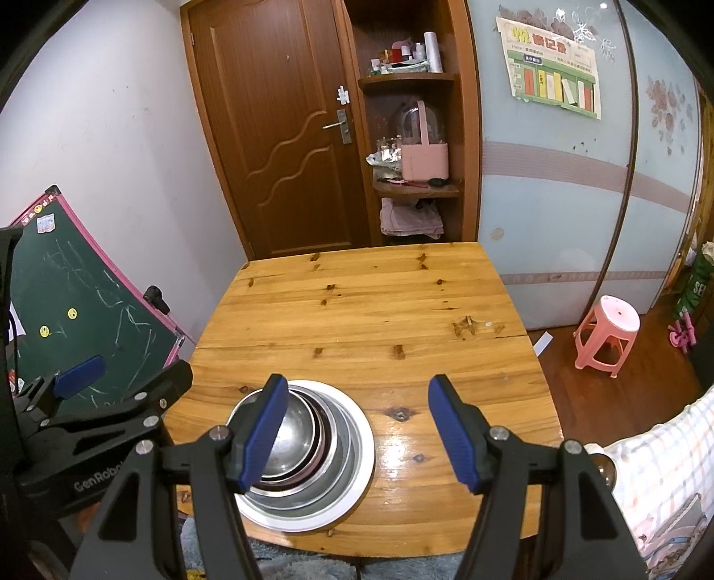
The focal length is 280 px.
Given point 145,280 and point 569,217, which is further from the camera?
point 145,280

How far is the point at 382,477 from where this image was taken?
285mm

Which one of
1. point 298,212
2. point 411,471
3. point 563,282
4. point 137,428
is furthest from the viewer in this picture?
point 298,212

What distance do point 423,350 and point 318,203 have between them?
50.51 inches

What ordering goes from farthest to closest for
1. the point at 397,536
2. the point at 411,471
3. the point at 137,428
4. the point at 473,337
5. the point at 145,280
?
the point at 145,280, the point at 473,337, the point at 411,471, the point at 397,536, the point at 137,428

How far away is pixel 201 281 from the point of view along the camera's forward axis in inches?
49.78

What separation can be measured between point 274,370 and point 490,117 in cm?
85.8

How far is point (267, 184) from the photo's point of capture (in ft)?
4.565

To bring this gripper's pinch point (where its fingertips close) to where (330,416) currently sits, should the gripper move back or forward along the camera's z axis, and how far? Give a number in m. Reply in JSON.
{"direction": "forward", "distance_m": 0.167}

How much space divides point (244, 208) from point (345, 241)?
66.5 cm

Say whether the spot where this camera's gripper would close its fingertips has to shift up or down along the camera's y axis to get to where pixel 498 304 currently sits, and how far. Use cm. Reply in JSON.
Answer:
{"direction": "up", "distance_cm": 4.1}

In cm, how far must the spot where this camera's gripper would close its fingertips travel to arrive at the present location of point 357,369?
29.2

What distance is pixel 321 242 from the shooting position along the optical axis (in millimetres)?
1643

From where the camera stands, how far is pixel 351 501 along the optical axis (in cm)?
25.4

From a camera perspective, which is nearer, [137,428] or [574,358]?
[137,428]

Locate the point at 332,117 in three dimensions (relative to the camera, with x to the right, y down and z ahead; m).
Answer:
(-0.128, -0.950, 1.126)

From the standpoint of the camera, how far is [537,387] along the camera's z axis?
1.085ft

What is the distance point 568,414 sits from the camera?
813mm

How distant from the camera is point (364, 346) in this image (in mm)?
446

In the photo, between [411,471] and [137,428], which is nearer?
[137,428]

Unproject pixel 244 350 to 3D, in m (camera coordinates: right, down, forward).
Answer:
(-0.212, 0.081, 0.475)

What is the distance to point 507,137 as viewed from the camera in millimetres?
618

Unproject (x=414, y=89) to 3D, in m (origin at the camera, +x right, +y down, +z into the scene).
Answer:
(0.270, -1.036, 0.977)

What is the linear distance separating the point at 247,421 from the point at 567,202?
1.105 m

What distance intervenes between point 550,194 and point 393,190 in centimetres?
56.8

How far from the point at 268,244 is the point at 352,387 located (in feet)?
4.892

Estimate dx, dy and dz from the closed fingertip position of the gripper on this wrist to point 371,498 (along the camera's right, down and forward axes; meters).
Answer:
(0.016, 0.191, 0.137)
